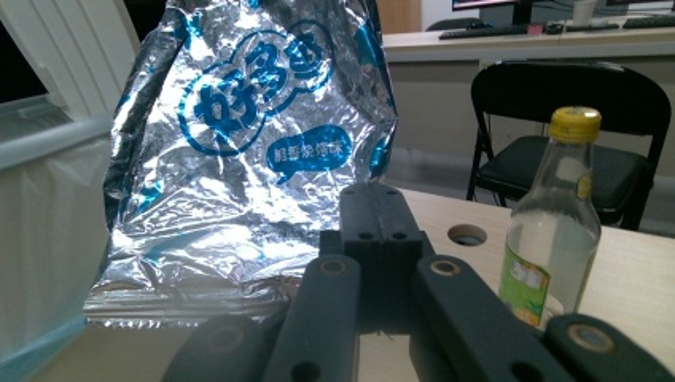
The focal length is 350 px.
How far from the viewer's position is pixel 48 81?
298mm

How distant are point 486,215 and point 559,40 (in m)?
1.076

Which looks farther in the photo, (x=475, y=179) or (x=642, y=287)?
(x=475, y=179)

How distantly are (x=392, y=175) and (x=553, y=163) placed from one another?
1.792 meters

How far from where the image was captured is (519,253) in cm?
27.1

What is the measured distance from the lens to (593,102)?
77.7 cm

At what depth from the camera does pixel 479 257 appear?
16.31 inches

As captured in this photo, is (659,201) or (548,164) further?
(659,201)

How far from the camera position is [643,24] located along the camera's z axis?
3.820ft

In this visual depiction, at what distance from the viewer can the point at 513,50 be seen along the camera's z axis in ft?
4.159

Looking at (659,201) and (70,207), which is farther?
(659,201)

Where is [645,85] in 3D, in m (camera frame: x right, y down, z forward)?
(0.635, -0.219, 0.704)

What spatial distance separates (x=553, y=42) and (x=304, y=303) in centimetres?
148.6

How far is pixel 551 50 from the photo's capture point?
1202 millimetres

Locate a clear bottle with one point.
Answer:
(556, 222)

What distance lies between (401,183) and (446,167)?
1.002ft

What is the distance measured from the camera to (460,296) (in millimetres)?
63

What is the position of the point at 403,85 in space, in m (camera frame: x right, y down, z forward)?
(0.311, -0.492, 1.592)
